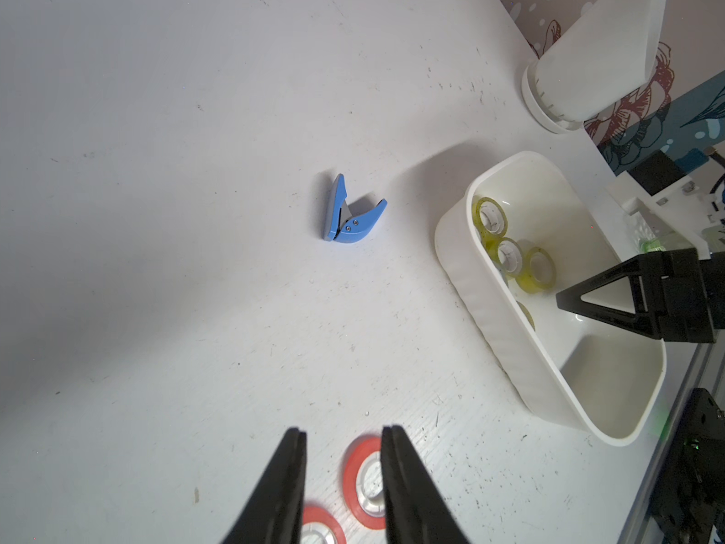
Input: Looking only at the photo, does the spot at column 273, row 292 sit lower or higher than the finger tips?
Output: In the photo, the spot at column 273, row 292 appears higher than the finger tips.
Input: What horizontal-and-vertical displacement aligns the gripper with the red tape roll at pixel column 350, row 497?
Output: Approximately 0.3 cm right and 15.3 cm down.
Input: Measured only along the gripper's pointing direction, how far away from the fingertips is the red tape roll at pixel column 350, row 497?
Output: 6.5 cm or so.
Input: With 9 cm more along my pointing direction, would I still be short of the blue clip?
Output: yep
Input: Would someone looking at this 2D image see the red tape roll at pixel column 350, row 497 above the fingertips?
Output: Nope.
